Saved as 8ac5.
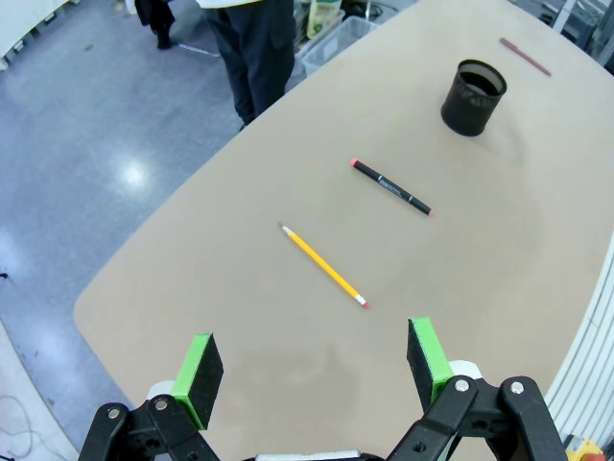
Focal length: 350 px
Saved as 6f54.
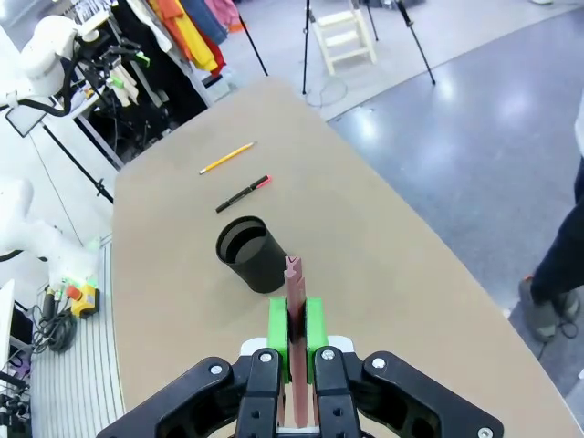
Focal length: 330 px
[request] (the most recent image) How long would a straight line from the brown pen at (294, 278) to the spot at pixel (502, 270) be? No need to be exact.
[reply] roughly 1.5 m
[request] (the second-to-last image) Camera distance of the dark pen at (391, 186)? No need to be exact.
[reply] roughly 0.5 m
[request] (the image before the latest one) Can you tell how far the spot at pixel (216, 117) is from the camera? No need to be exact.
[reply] roughly 1.7 m
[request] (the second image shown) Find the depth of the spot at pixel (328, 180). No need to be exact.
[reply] roughly 0.6 m
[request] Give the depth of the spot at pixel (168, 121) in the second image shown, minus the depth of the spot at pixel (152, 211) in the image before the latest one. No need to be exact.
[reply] 1.5 m
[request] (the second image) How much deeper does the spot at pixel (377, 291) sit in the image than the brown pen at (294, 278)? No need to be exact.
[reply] roughly 0.3 m
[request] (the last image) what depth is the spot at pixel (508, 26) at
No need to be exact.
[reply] roughly 2.3 m
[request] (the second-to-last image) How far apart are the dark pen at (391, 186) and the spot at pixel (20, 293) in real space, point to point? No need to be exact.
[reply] roughly 2.0 m
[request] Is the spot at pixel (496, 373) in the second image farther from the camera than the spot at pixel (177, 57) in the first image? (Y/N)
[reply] N
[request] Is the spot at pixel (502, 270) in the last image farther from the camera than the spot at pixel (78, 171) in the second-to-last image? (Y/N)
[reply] N
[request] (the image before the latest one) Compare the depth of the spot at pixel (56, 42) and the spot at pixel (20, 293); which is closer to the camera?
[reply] the spot at pixel (20, 293)
